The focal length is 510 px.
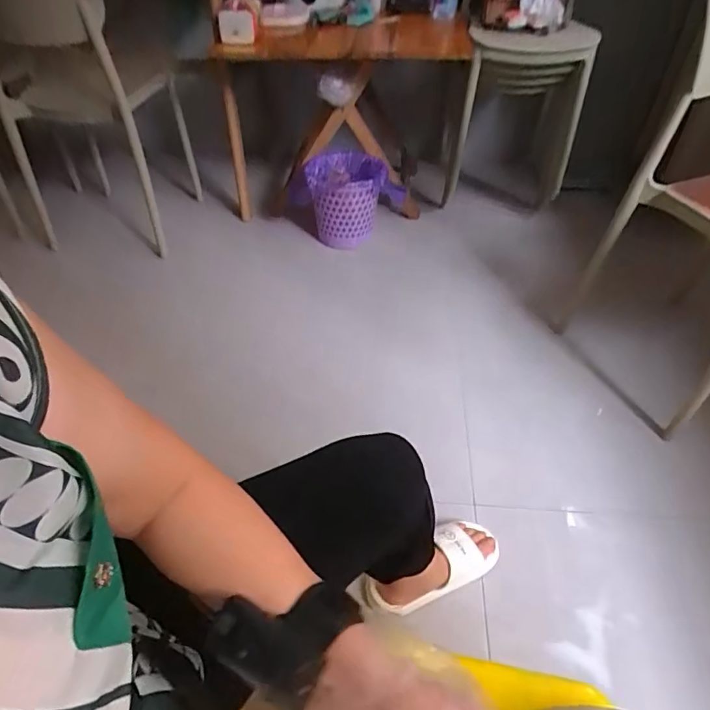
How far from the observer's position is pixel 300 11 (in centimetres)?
138.4

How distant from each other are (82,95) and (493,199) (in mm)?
1179

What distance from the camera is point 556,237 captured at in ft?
4.50

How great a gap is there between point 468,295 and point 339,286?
0.38 m

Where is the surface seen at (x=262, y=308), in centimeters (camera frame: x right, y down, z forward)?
(-30.1, -15.1, 164.7)

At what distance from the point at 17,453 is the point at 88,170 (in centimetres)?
183.9

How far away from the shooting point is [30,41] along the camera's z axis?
3.956 feet

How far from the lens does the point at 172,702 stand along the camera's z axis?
361 mm

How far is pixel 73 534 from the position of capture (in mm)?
228

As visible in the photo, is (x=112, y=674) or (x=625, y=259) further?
(x=625, y=259)

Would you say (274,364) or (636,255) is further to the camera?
(274,364)

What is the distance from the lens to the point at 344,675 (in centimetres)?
29.0

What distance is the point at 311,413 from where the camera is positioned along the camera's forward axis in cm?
153.3

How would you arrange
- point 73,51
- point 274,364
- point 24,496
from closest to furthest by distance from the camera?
point 24,496 < point 73,51 < point 274,364

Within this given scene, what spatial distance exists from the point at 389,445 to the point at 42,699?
0.39 metres

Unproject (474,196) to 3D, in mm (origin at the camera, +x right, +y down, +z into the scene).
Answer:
(388, -514, 1637)

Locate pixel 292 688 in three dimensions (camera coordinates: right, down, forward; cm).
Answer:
(-3.3, 17.6, 26.6)

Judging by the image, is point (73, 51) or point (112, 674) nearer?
point (112, 674)

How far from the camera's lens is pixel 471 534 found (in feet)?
2.87

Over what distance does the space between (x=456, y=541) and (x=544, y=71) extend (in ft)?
4.30

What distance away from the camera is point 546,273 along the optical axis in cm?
135.8

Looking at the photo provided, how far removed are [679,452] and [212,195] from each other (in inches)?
60.09

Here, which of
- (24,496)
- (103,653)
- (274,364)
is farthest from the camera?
(274,364)
